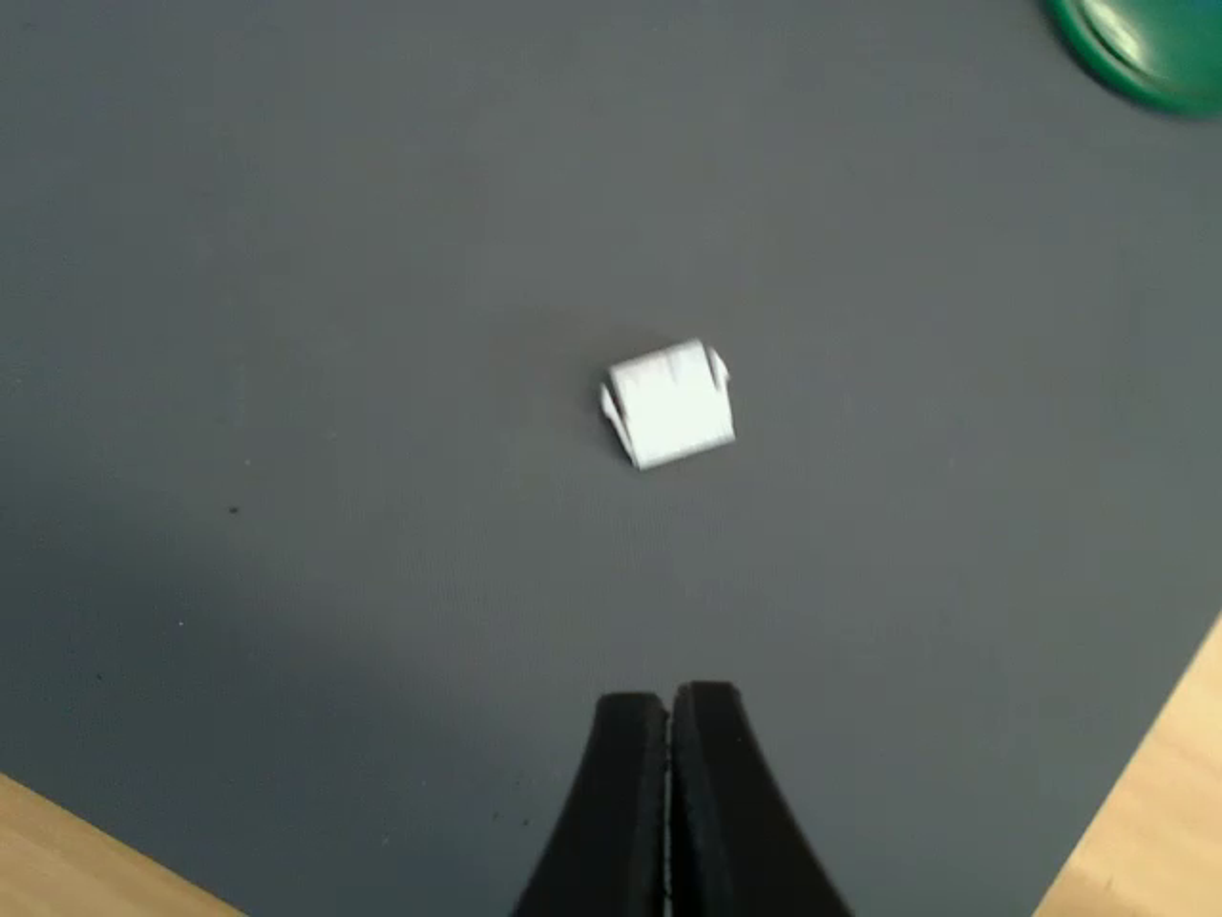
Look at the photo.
Q: Laying a cloth over one half of the frame, right or left, which half leaves the green lid covered?
[a] right [b] left
A: a
Q: Viewing this photo on a small screen that starts at the top and scrolls down, which of the green lid or the white terminal comes into view last?
[a] the green lid [b] the white terminal
A: b
Q: With the camera turning leftward, would whatever is at the centre of the current view leave the shot earlier or later than the green lid?
[a] later [b] earlier
A: a
